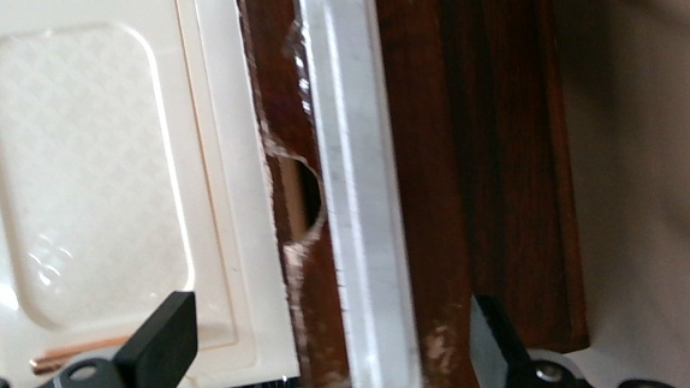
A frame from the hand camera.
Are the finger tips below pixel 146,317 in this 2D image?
no
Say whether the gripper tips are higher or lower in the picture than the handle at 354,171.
lower
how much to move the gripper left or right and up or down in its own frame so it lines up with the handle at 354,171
right by 0.8 cm / up by 3.7 cm
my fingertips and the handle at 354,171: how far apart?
3.8 cm
